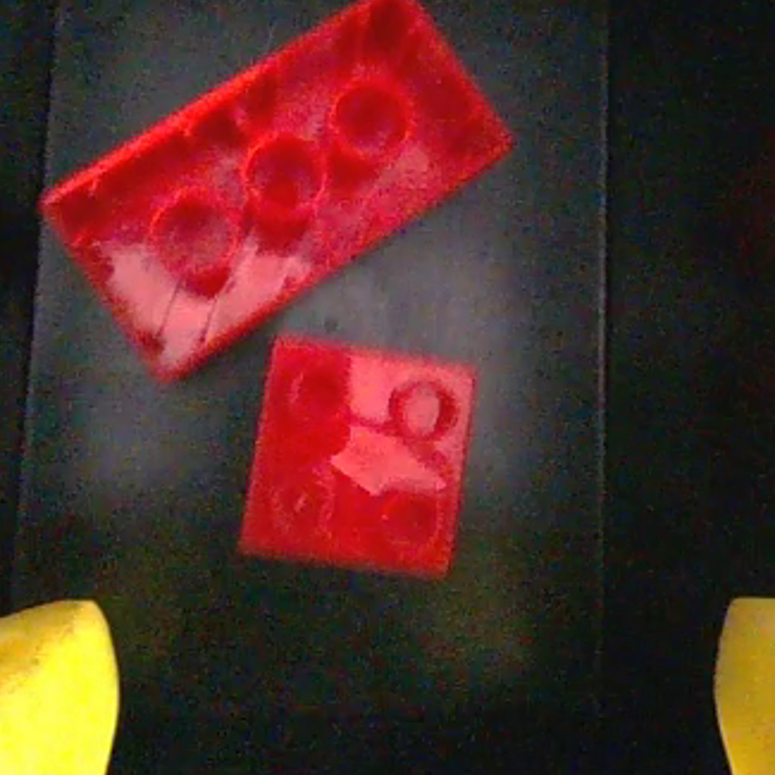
From the end effector fingertips to the black container at (759, 208) it is 3 in.
